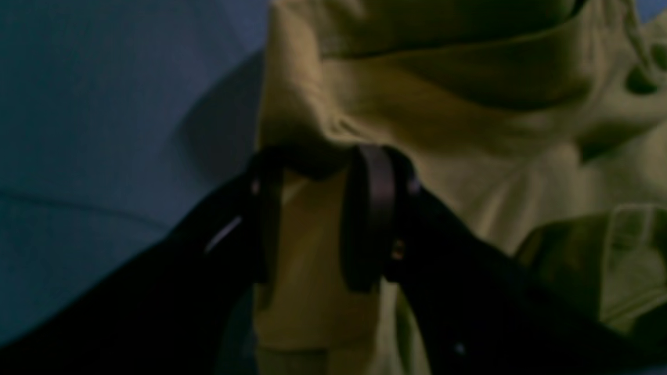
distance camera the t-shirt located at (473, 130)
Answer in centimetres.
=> Roughly 12.2 centimetres from the viewpoint.
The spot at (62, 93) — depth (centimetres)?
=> That's 11.0 centimetres.
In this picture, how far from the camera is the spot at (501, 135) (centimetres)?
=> Somewhere near 12.3 centimetres.
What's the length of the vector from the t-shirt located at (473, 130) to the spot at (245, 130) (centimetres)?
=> It's about 8.7 centimetres.
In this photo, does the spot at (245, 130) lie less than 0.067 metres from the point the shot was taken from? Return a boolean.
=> False
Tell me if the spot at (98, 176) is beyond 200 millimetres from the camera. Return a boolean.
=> False
